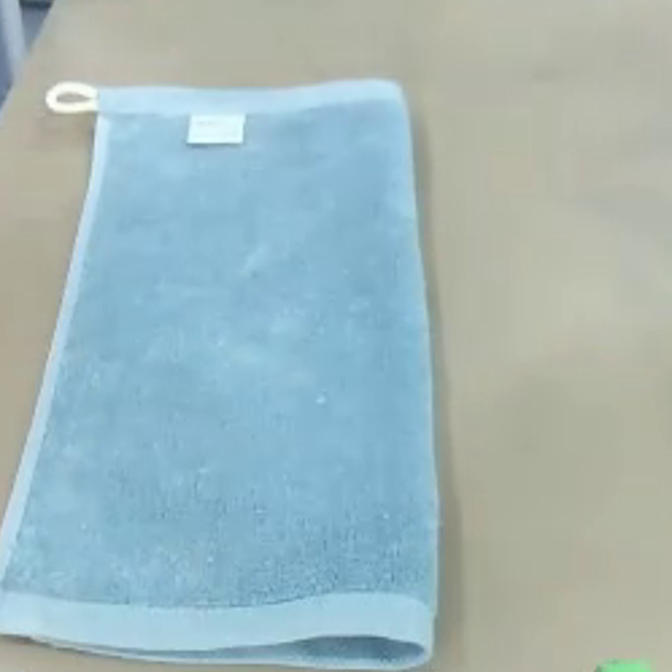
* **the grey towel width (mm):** 181
